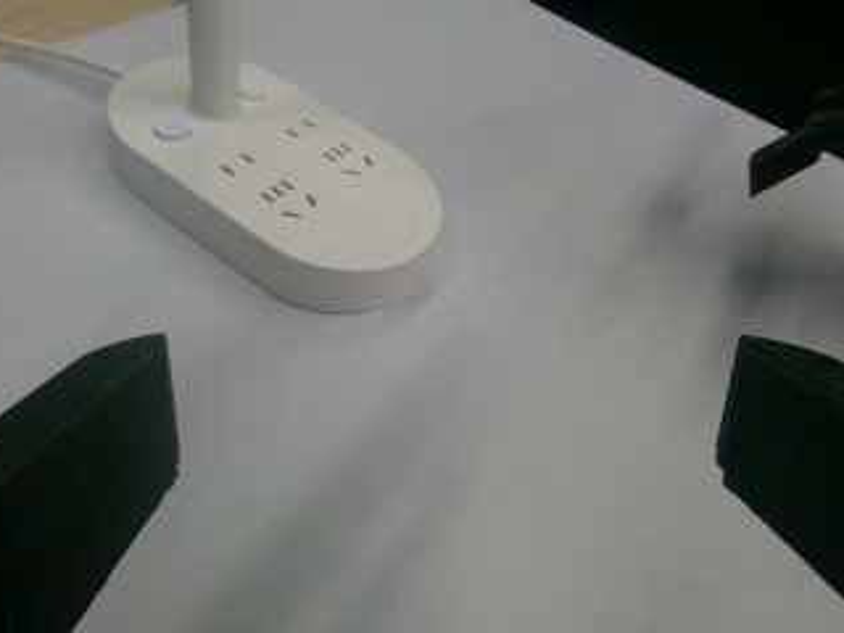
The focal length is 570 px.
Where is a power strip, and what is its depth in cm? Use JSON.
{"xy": [286, 188], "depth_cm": 26.1}
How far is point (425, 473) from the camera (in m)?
0.226
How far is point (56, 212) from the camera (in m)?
0.262
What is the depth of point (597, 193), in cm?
36.6
